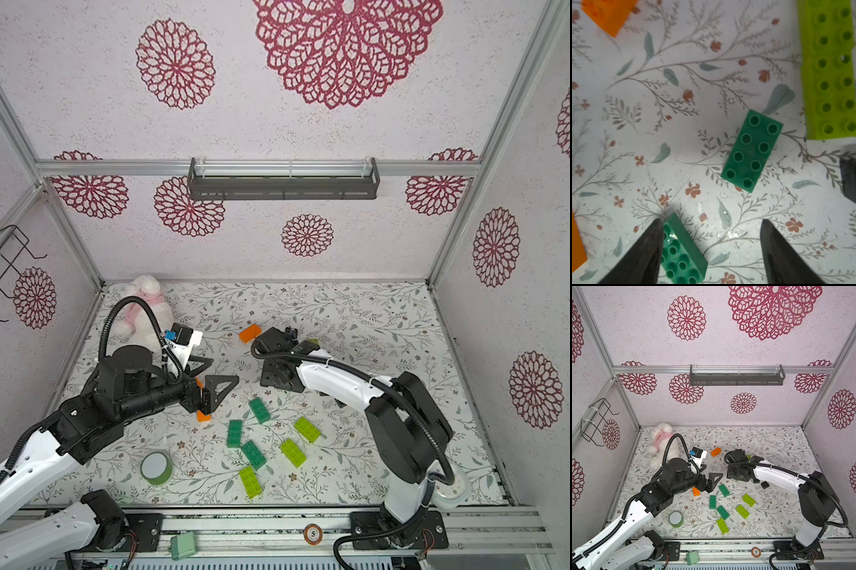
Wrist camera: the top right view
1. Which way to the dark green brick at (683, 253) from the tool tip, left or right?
left
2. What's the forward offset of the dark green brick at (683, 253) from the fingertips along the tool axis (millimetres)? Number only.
32
